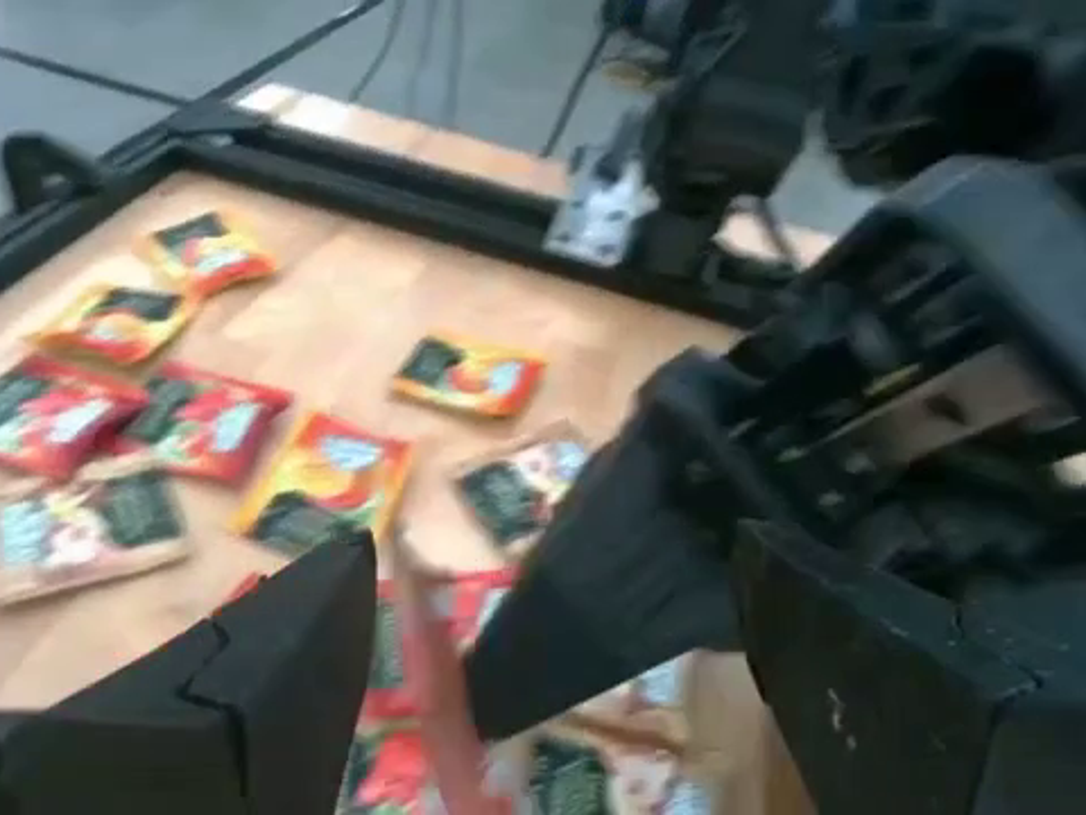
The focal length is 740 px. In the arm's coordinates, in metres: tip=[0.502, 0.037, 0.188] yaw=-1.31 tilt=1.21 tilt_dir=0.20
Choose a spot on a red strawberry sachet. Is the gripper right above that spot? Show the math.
Red strawberry sachet: pixel (39, 419)
Going straight down, the gripper lands at: (494, 697)
Offset right in the picture ~ -0.193 m
Offset up in the picture ~ 0.187 m
Picture right, in the arm's axes = (cos(yaw), sin(yaw)) = (cos(-1.31), sin(-1.31)) = (0.258, -0.966)
Picture up, in the arm's axes = (-sin(yaw), cos(yaw)) = (0.966, 0.258)
Move = offset right * picture right + offset up * picture up = -0.193 * (0.258, -0.966) + 0.187 * (0.966, 0.258) = (0.131, 0.235) m
Target = tip + move = (0.502, 0.037) + (0.131, 0.235) = (0.633, 0.272) m
Distance to move = sqrt(0.131**2 + 0.235**2) = 0.269 m
Lined up (within 0.02 m)? 0.269 >= 0.02, so no
